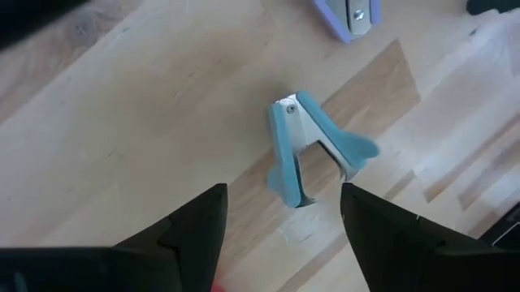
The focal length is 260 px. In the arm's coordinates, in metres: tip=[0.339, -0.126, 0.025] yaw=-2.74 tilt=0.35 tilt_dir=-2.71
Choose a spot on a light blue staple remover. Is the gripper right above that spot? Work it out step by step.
Light blue staple remover: at (304, 126)
Spot straight below the gripper: (255, 160)
Gap right in the picture ≈ 0.019 m
Gap up in the picture ≈ 0.021 m
Picture right, in the arm's axes = (cos(yaw), sin(yaw)) = (cos(-2.74), sin(-2.74)) = (-0.920, -0.391)
Picture up, in the arm's axes = (-sin(yaw), cos(yaw)) = (0.391, -0.920)
Move = gap right × picture right + gap up × picture up = 0.019 × (-0.920, -0.391) + 0.021 × (0.391, -0.920) = (-0.009, -0.027) m
New position = tip + move = (0.339, -0.126) + (-0.009, -0.027) = (0.330, -0.153) m
Length of the move = √((-0.009)² + (-0.027)²) = 0.028 m
Lined up (within 0.02 m)? 0.028 ≥ 0.02, so no
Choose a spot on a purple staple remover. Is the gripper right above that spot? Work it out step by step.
Purple staple remover: at (351, 15)
Spot straight below the gripper: (255, 160)
Gap right in the picture ≈ 0.043 m
Gap up in the picture ≈ 0.072 m
Picture right, in the arm's axes = (cos(yaw), sin(yaw)) = (cos(-2.74), sin(-2.74)) = (-0.920, -0.391)
Picture up, in the arm's axes = (-sin(yaw), cos(yaw)) = (0.391, -0.920)
Move = gap right × picture right + gap up × picture up = 0.043 × (-0.920, -0.391) + 0.072 × (0.391, -0.920) = (-0.011, -0.083) m
New position = tip + move = (0.339, -0.126) + (-0.011, -0.083) = (0.328, -0.209) m
Length of the move = √((-0.011)² + (-0.083)²) = 0.084 m
Lined up (within 0.02 m)? 0.084 ≥ 0.02, so no
